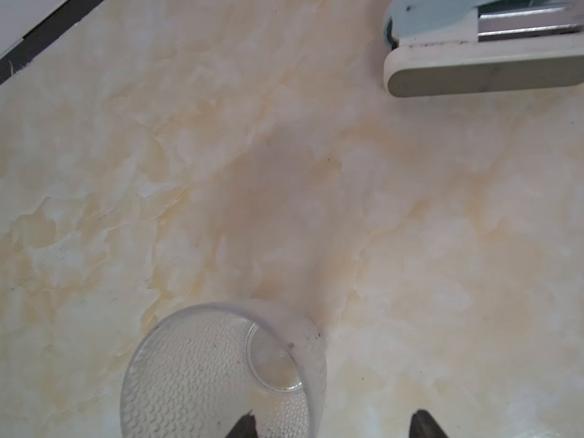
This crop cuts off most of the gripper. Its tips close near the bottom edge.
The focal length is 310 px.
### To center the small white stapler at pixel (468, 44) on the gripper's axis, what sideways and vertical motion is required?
0.063 metres right; 0.109 metres up

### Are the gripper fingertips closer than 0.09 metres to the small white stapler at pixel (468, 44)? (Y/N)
N

